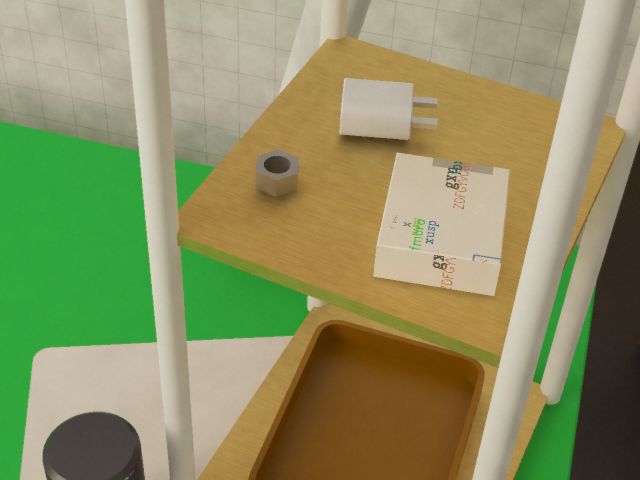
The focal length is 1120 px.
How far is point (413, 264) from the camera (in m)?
0.625
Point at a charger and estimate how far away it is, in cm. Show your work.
Pixel: (382, 109)
Edge pixels: (387, 137), (392, 82)
Apparent size = √((392 − 387)² + (137 − 82)²) = 55 px
Physical size ≈ 3.7 cm
Depth = focal length × physical size / apparent size = 1120 × 3.7 / 55 = 75.3 cm
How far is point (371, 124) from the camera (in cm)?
71.5
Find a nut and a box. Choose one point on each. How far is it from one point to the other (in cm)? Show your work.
Nut: pixel (277, 172), depth ≈ 70.0 cm
Box: pixel (443, 224), depth ≈ 63.3 cm
Difference across the image ≈ 10.2 cm
Depth difference = 70.0 − 63.3 = 6.7 cm
Straight-line distance = √(difference across the image² + depth difference²) = √(10.2² + 6.7²) = 12.2 cm
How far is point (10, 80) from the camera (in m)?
1.371
